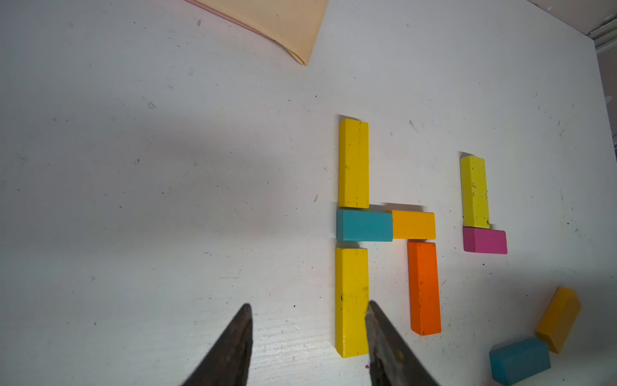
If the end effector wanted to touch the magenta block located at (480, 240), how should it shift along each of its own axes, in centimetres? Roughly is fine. Move the gripper 22 centimetres right, 9 centimetres down and 15 centimetres forward.
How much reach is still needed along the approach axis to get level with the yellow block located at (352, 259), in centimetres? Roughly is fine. 10 centimetres along the approach axis.
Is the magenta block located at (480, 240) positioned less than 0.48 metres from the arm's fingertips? Yes.
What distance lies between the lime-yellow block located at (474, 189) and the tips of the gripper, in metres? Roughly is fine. That's about 0.29 metres.
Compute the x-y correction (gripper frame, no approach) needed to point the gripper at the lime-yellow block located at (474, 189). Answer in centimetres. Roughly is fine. Move 22 centimetres right and 4 centimetres down.
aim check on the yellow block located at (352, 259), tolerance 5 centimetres No.
